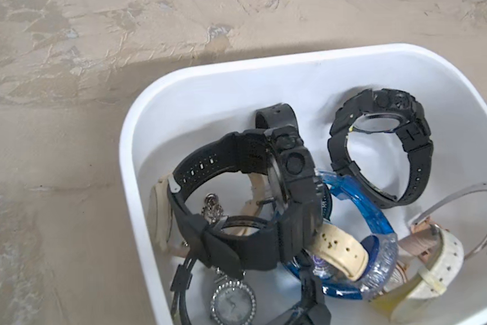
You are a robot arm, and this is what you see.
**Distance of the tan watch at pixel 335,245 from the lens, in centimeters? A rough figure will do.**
About 19cm

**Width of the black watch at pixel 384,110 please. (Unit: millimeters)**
About 76mm

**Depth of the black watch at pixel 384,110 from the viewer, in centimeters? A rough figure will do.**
About 25cm

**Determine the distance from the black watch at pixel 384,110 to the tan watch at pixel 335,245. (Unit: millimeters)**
About 109mm

